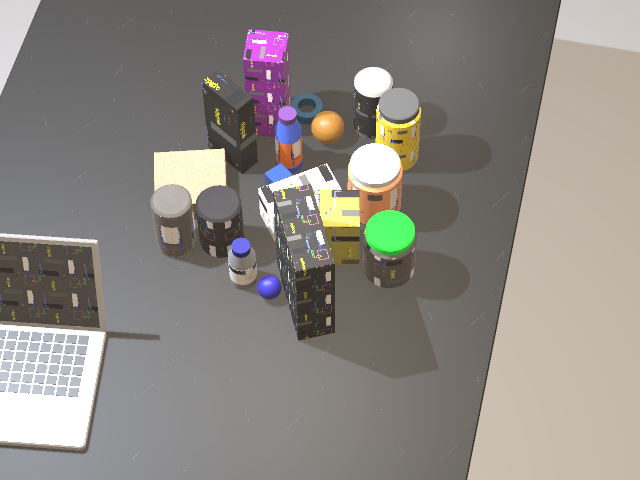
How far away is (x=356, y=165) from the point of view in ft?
8.982

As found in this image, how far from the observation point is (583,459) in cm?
352.5

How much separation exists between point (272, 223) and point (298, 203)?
0.178 meters

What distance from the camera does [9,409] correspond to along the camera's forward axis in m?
2.618

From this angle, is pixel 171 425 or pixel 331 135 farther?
pixel 331 135

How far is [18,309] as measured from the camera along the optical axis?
8.780ft

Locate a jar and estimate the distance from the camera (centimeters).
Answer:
[389,249], 265.9 centimeters

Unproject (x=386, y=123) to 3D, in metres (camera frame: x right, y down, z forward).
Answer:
(0.109, -0.192, 2.777)

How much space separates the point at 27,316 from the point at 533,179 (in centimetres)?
159.4

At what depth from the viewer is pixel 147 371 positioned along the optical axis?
2667 millimetres

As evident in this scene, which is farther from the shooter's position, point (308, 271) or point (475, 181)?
point (475, 181)

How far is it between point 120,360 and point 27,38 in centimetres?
70.4

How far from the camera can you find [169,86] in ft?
9.806

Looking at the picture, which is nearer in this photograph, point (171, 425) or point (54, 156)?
point (171, 425)

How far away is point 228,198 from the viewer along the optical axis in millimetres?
2717

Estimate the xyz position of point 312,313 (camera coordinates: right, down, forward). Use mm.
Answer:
(-12, 115, 2637)

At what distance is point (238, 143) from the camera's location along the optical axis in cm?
281.2

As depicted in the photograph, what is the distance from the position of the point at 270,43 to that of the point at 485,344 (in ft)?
1.987
